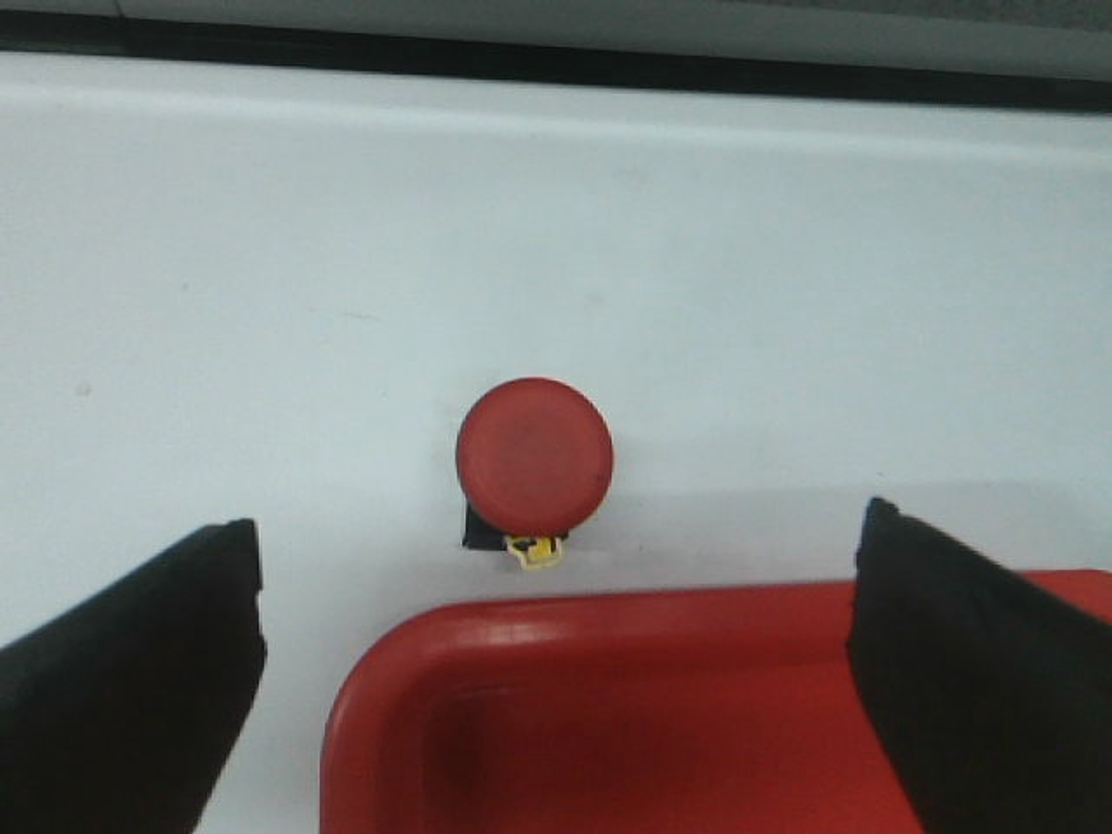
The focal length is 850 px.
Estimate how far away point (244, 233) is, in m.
0.290
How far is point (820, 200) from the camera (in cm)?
33.1
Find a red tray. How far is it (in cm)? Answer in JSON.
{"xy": [661, 612], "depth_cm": 24.5}
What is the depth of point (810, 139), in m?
0.339
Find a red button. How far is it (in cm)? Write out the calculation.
Position in the image: (534, 456)
Edges: (457, 472), (612, 472)
Size in pixels = 612 − 457 = 155 px
Physical size ≈ 3.8 cm
Depth = focal length × physical size ÷ size in pixels = 850 × 3.8 ÷ 155 = 20.8 cm
